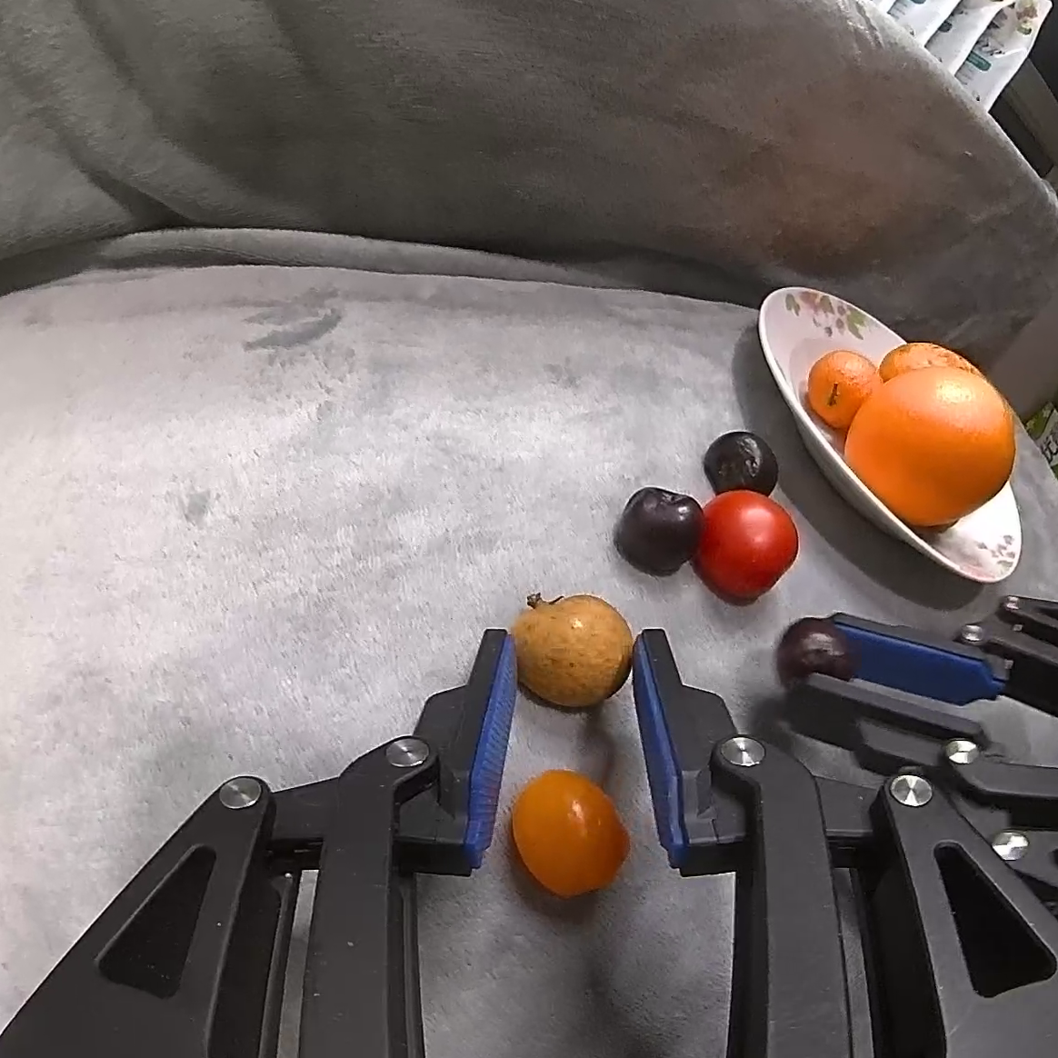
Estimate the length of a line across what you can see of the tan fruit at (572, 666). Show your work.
Physical size ≈ 2.8 cm
Edge pixels: (572, 595), (572, 710)
Size in pixels = 710 - 595 = 115 px
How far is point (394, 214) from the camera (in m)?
0.201
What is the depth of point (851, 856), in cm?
6.4
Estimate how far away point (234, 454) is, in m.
0.137
